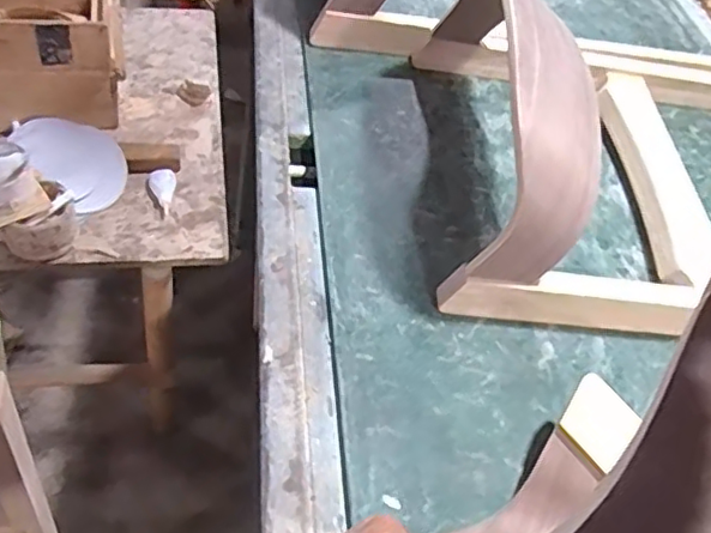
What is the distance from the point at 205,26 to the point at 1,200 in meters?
0.521

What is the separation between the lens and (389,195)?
0.922 meters

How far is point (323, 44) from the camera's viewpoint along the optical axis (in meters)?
1.113

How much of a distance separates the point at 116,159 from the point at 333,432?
1.481 feet

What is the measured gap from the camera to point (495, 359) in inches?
31.61

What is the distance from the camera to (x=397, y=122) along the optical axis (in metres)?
1.032

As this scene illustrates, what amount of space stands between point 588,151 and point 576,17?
0.710m

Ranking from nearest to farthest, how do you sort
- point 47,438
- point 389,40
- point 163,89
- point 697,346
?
point 697,346 → point 163,89 → point 389,40 → point 47,438

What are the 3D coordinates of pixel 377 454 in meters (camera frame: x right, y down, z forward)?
(0.020, 0.185, 0.698)

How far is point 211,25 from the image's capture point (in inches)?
43.94

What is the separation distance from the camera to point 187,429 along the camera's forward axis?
4.427 feet

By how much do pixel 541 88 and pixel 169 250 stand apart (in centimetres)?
46.6

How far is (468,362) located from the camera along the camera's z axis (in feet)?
2.599

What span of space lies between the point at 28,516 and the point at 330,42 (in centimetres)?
80.7

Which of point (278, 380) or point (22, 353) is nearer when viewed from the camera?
point (278, 380)

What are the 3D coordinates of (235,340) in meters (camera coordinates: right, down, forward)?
(-0.254, 0.156, 1.457)

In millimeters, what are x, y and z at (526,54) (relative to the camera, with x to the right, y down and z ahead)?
(177, -221, 716)

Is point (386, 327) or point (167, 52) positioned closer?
point (386, 327)

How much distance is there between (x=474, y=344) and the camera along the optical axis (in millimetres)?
809

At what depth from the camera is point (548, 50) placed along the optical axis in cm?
76.9

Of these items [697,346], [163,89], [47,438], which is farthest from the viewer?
[47,438]

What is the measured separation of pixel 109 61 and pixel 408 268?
1.527ft

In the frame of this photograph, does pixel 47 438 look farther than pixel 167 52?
Yes
